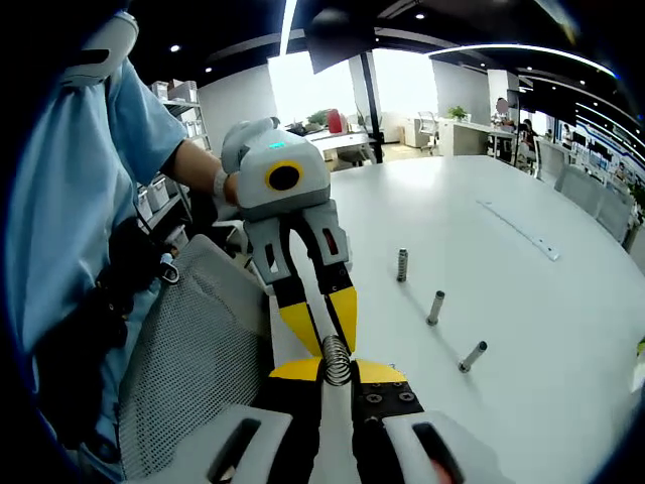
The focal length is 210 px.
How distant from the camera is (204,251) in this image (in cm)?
28.6

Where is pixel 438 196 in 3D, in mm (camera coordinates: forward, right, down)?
(541, 308, -174)

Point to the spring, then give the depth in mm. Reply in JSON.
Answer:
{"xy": [336, 361], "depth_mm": 113}

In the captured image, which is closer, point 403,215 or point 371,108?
point 403,215

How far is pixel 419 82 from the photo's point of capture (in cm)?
310.9

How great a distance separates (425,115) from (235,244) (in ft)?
13.677

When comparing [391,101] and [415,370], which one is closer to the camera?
[415,370]

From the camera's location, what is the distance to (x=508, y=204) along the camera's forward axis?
0.467 meters

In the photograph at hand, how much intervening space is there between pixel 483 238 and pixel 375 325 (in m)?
0.310

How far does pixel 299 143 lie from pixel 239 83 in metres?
4.737

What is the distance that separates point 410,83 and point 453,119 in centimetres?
127.9

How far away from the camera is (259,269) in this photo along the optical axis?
6.49 inches

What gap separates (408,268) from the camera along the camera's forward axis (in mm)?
350

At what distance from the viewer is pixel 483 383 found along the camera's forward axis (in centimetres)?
17.6

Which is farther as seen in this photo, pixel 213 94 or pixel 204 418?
pixel 213 94

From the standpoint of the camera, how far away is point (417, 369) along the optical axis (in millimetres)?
217

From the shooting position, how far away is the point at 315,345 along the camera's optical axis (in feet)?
0.474

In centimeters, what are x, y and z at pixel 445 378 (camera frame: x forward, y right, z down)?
(19.8, 13.6, 14.4)
